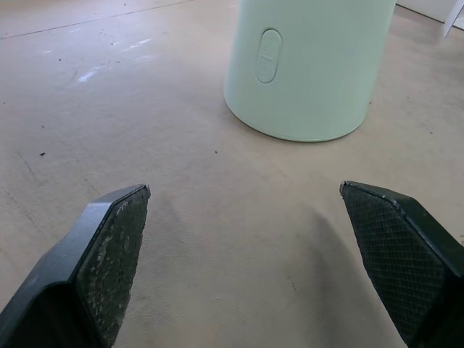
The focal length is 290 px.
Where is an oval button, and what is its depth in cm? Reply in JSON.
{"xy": [268, 55], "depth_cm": 12.4}
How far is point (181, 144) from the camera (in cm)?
13.7
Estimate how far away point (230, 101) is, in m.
0.157
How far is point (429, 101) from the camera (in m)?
0.178
